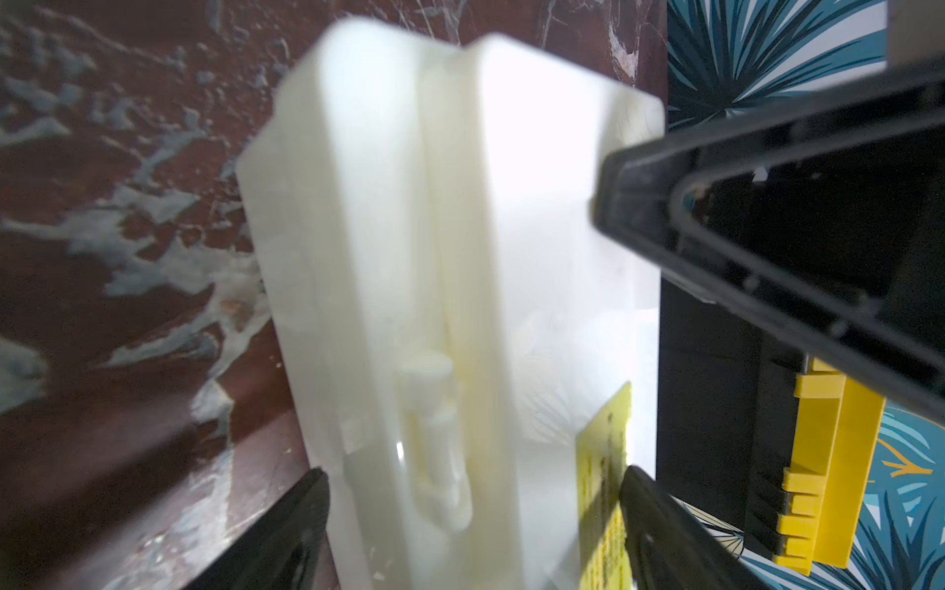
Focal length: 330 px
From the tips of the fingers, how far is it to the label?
around 3.9 centimetres

